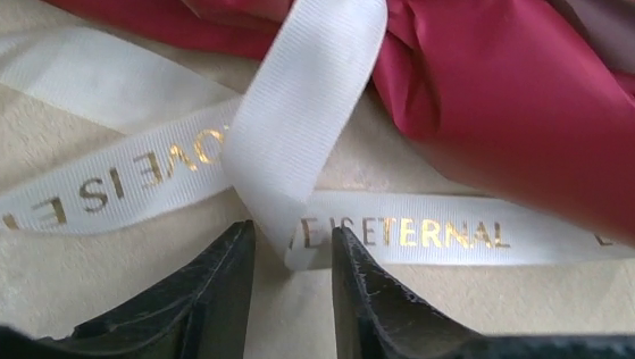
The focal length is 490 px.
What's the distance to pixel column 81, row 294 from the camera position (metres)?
0.137 metres
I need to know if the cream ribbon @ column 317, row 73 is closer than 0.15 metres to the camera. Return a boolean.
True
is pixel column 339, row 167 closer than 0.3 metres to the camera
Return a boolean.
True
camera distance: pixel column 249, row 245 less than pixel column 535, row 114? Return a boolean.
False
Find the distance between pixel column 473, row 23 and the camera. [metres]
0.122 metres
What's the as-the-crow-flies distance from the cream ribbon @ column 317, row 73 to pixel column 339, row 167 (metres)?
0.055 metres
